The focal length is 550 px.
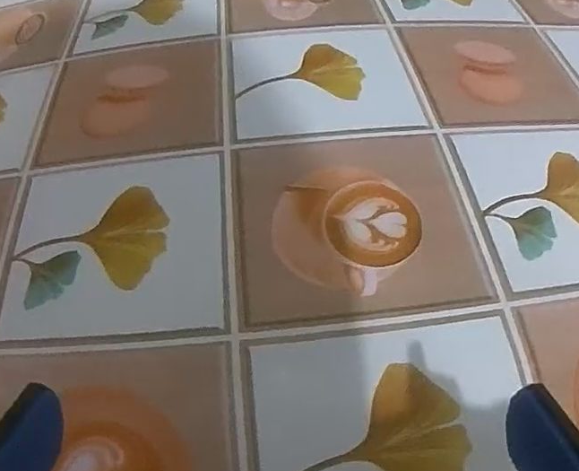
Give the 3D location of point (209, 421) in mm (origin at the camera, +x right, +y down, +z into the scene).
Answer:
(-26, 60, 172)

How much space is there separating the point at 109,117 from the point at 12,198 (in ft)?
0.217

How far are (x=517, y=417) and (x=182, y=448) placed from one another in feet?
0.351

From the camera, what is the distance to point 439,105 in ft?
0.879

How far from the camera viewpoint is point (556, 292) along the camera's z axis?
19.8 cm

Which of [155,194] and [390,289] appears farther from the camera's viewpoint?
[155,194]

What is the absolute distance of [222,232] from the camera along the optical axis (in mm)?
221

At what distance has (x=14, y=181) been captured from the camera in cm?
24.1

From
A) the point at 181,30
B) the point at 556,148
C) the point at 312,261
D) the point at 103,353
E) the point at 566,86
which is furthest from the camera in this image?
the point at 181,30

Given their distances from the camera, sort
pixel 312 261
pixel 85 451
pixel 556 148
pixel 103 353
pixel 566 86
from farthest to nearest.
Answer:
pixel 566 86 > pixel 556 148 > pixel 312 261 > pixel 103 353 > pixel 85 451

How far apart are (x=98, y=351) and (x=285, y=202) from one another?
0.317 feet

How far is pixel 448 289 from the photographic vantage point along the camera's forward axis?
0.201 m

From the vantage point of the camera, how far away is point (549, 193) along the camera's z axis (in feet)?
0.756

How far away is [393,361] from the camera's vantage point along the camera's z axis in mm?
184

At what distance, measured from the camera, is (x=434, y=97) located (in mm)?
272

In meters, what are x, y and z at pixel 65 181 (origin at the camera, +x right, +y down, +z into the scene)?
(-0.103, -0.025, 0.240)

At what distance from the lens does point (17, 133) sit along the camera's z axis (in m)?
0.264

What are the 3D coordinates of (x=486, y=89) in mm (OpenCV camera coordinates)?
(105, -78, 276)

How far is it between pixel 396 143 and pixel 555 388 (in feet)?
0.429

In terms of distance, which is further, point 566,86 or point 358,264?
point 566,86

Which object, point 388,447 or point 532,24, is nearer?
point 388,447

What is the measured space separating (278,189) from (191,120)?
6.4 centimetres

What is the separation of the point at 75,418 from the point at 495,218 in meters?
0.181
